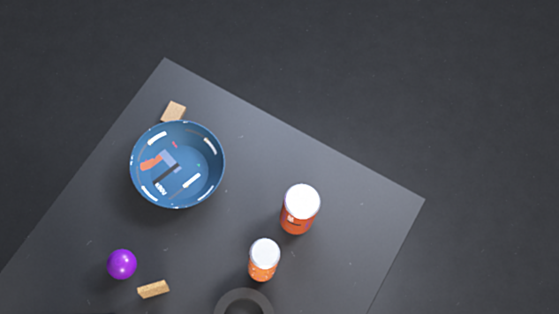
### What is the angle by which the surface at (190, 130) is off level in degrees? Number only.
59

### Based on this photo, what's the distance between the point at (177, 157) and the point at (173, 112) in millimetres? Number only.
101

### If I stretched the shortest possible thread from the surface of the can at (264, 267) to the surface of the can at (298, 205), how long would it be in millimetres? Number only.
63

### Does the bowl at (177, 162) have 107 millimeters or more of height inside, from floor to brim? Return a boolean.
false

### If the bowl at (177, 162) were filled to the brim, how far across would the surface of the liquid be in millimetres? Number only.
185

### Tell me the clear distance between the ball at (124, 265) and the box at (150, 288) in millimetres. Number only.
36

